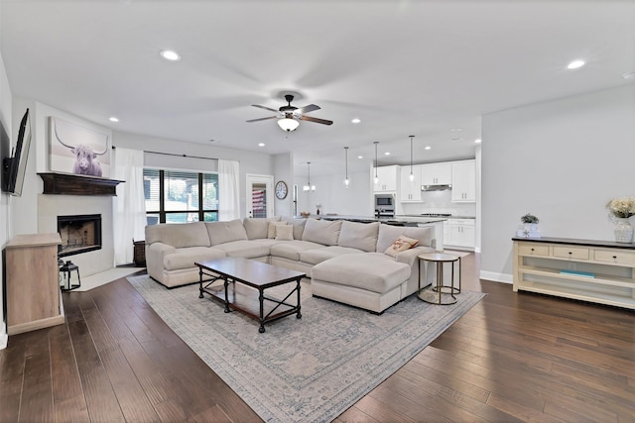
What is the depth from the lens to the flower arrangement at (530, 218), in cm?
407.4
